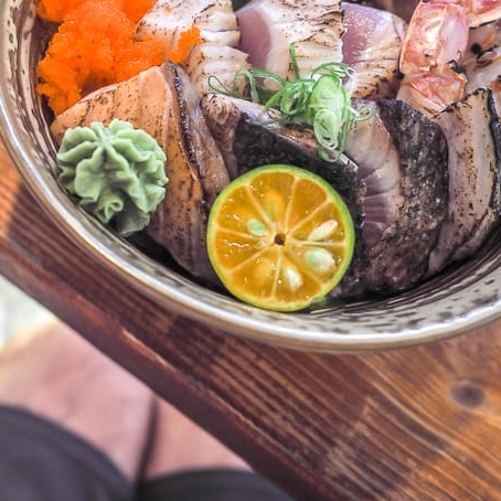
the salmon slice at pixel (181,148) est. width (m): 0.034
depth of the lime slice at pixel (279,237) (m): 0.233
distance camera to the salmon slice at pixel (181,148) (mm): 237
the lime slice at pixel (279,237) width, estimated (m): 0.032
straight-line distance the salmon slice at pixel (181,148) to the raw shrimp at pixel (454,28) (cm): 7.7
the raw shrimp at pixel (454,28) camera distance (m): 0.260
